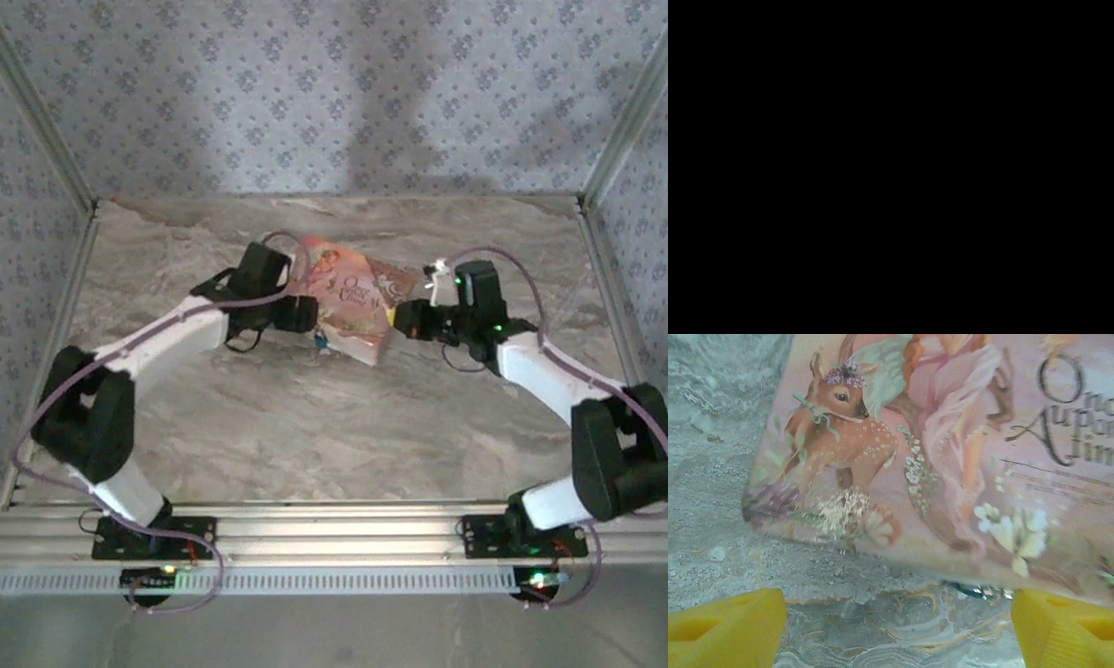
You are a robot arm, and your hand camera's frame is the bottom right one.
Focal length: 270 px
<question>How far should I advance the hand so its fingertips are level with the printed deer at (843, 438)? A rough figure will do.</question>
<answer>about 5 centimeters</answer>
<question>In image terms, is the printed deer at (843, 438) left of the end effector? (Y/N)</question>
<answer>Y</answer>
